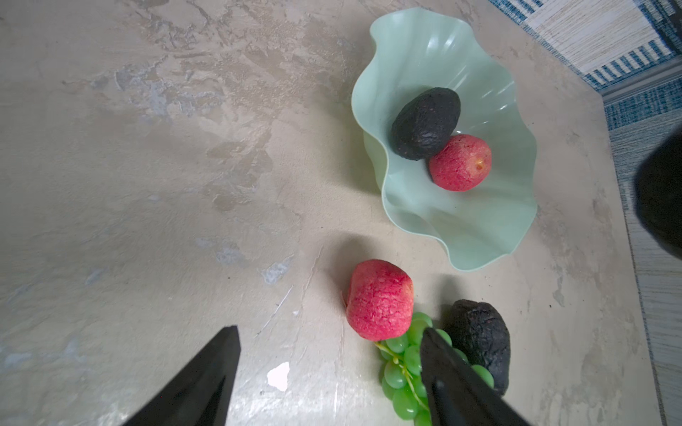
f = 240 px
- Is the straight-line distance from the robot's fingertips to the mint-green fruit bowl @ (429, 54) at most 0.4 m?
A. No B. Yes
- B
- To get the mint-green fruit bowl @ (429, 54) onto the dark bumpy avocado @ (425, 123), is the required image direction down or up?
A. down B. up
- A
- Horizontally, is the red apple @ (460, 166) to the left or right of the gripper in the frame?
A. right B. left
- A
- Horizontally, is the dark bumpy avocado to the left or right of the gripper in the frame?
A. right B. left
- A
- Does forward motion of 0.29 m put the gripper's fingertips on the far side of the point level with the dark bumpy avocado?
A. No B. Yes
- B
